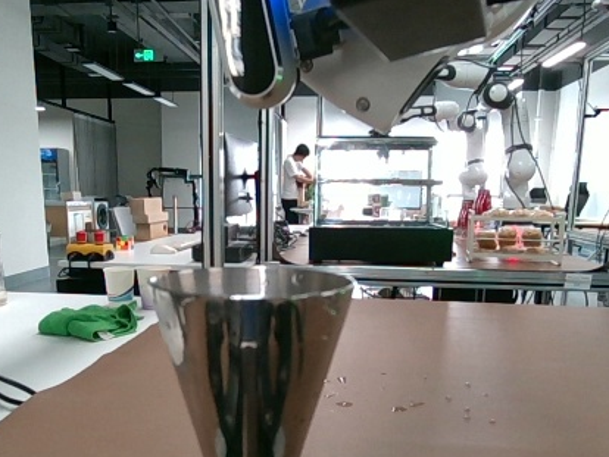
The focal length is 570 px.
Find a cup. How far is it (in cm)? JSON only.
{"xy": [119, 275], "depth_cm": 123.3}
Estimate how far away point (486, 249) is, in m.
2.103
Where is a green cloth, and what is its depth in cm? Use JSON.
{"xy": [94, 322], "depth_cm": 99.4}
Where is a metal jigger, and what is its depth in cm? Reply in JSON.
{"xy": [250, 332], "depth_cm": 11.5}
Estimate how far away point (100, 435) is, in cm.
56.8
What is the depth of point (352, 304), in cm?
122.9
